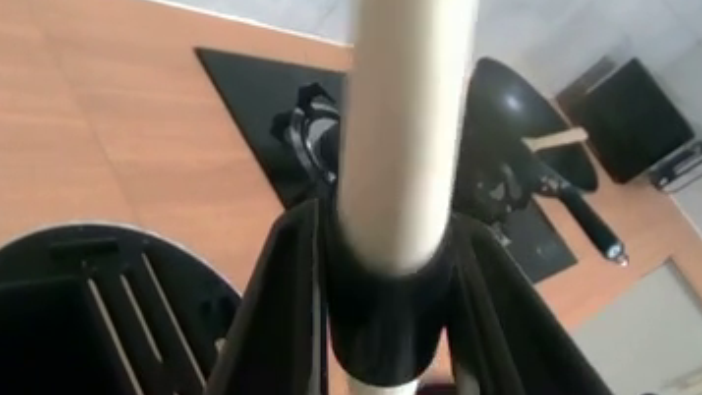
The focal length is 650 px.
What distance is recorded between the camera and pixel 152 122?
23.81 inches

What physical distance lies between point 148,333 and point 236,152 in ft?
1.52

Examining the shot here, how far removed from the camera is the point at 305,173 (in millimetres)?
741

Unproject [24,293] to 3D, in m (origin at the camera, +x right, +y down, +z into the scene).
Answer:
(-0.104, 0.031, 0.198)

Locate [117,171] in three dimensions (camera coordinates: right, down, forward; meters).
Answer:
(-0.197, -0.021, 0.535)

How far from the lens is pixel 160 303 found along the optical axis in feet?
0.76

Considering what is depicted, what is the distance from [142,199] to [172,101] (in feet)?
0.47

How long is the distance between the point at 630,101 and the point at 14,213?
1496 millimetres

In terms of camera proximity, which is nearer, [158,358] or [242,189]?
[158,358]

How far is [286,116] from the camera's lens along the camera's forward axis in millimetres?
772

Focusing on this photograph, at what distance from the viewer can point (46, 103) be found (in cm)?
52.5

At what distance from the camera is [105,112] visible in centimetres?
56.7

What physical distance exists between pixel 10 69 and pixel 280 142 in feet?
0.98

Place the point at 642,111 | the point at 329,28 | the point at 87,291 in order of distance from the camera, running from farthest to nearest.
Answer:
the point at 642,111, the point at 329,28, the point at 87,291

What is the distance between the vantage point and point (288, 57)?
2.892 feet

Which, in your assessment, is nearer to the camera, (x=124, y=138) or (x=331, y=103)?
(x=124, y=138)

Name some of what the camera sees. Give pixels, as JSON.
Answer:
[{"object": "handle", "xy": [398, 112]}]

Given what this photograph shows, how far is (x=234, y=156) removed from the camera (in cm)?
66.8
